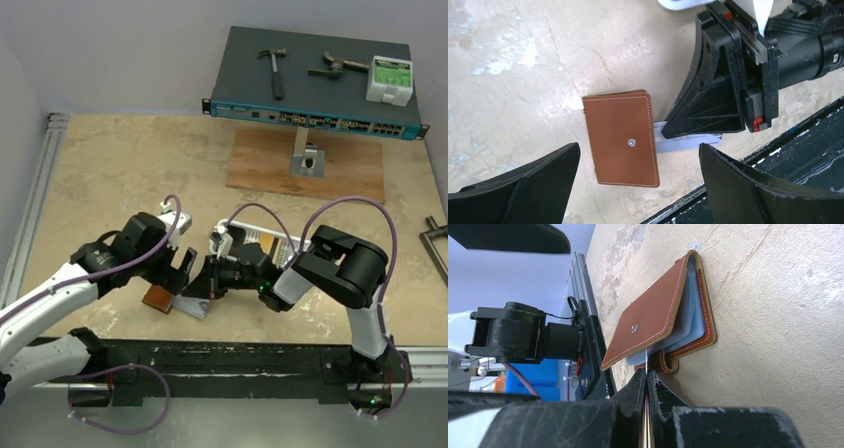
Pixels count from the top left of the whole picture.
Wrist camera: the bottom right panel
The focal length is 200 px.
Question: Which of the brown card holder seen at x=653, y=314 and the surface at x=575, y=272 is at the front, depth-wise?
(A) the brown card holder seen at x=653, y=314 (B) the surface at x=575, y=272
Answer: (A)

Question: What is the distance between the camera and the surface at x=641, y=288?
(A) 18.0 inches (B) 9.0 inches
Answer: (B)

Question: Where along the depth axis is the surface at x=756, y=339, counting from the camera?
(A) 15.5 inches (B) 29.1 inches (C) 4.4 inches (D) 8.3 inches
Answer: (C)

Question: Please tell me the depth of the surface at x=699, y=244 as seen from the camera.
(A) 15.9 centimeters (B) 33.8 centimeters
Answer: (A)

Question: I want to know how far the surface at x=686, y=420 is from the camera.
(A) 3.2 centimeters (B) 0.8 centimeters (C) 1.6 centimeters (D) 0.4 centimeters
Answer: (A)

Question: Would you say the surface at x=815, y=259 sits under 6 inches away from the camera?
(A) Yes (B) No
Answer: (A)

